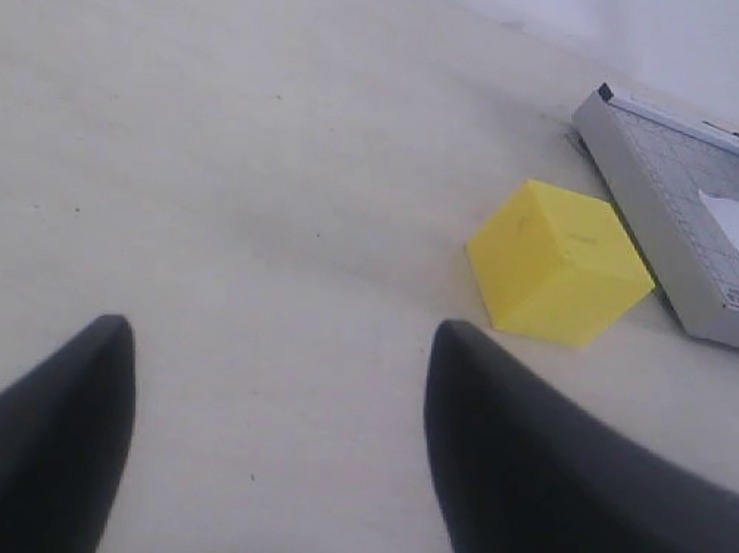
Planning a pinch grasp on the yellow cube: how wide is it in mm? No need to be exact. 89
